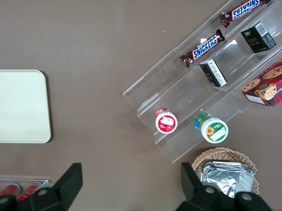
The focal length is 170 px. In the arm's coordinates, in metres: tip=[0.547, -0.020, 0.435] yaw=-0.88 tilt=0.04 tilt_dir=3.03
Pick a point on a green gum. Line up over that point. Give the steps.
Green gum: pixel (213, 130)
Going straight down, the gripper lands at: (144, 101)
Offset right in the image ≈ 0.153 m
Offset up in the image ≈ -0.035 m
Image right, in the arm's axes = (cos(yaw), sin(yaw)) = (cos(-0.88), sin(-0.88)) = (0.637, -0.771)
Image up, in the arm's axes = (-sin(yaw), cos(yaw)) = (0.771, 0.637)
Move = offset right × image right + offset up × image up = 0.153 × (0.637, -0.771) + (-0.035) × (0.771, 0.637) = (0.070, -0.140) m
Goal = tip + move = (0.547, -0.020) + (0.070, -0.140) = (0.617, -0.160) m
Distance to move = √(0.070² + (-0.140)²) = 0.157 m
Lined up before the move (within 0.02 m)? 0.157 ≥ 0.02, so no
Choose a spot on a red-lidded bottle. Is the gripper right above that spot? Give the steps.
Red-lidded bottle: pixel (165, 122)
Going straight down, the gripper lands at: (144, 101)
Offset right in the image ≈ 0.056 m
Offset up in the image ≈ -0.032 m
Image right, in the arm's axes = (cos(yaw), sin(yaw)) = (cos(-0.88), sin(-0.88)) = (0.637, -0.771)
Image up, in the arm's axes = (-sin(yaw), cos(yaw)) = (0.771, 0.637)
Move = offset right × image right + offset up × image up = 0.056 × (0.637, -0.771) + (-0.032) × (0.771, 0.637) = (0.011, -0.064) m
Goal = tip + move = (0.547, -0.020) + (0.011, -0.064) = (0.558, -0.084) m
Distance to move = √(0.011² + (-0.064)²) = 0.065 m
Lined up (within 0.02 m)? 0.065 ≥ 0.02, so no
